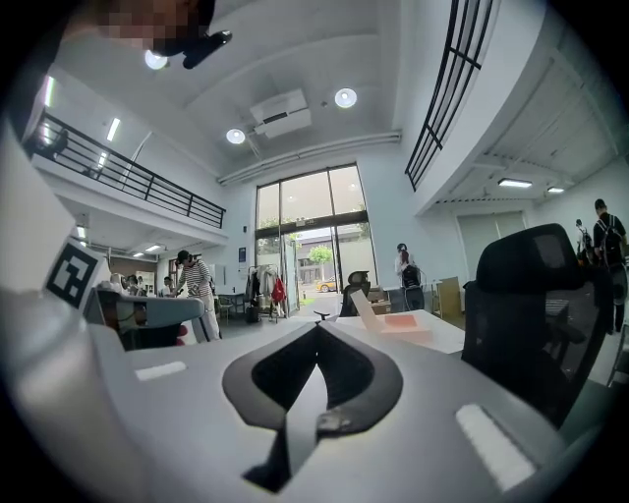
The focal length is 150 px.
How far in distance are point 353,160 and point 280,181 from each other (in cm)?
243.7

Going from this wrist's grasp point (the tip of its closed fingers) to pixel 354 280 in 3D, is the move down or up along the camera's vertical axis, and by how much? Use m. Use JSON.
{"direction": "down", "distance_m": 0.295}

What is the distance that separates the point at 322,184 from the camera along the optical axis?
428.3cm

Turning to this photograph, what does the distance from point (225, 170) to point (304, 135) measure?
121.12 inches

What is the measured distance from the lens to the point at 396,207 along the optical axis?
335.2cm

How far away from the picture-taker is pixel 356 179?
13.177 feet

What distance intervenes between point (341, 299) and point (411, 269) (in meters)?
1.848

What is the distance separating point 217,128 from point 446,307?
7.676 meters

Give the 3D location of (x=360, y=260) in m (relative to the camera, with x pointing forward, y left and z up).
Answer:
(3.702, -1.105, -0.286)

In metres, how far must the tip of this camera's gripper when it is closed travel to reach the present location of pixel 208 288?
2.401

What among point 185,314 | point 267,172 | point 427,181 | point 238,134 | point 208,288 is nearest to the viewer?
point 185,314

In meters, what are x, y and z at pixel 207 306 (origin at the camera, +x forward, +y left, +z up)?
(1.754, 1.548, -0.801)

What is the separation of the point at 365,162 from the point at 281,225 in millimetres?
3057

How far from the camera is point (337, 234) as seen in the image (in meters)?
3.989

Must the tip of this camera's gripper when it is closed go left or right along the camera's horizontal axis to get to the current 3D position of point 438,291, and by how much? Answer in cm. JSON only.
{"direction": "right", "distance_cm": 237.1}

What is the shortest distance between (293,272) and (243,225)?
2183 millimetres

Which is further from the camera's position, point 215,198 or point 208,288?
point 215,198

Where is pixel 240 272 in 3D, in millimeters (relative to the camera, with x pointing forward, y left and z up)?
(4139, 2303, -690)

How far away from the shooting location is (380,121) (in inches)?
129.98

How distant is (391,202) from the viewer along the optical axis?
3.408 metres

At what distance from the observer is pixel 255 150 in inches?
153.90

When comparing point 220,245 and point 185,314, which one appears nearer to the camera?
point 185,314

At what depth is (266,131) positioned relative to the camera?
3277 mm

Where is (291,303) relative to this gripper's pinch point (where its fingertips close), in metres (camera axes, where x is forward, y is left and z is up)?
(3.963, 0.724, -1.476)

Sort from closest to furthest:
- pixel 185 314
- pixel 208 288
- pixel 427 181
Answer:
pixel 185 314 → pixel 208 288 → pixel 427 181

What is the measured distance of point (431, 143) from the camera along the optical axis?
6.456ft

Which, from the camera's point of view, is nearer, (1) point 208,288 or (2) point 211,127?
(1) point 208,288
